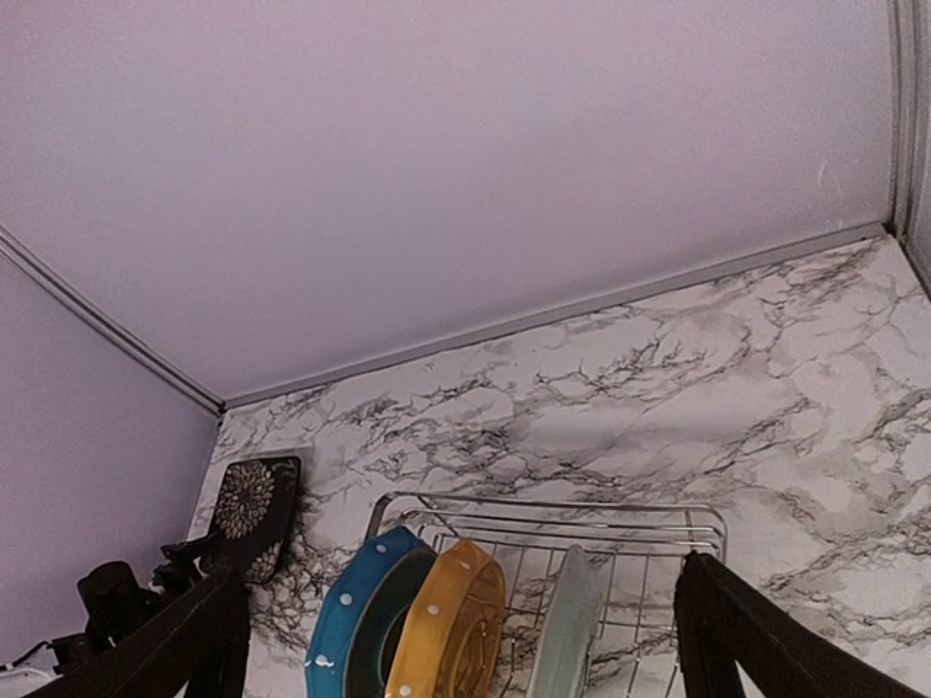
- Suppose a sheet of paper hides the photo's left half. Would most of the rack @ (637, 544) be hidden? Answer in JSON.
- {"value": "no"}
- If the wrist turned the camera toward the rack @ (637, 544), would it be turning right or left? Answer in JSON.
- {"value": "right"}
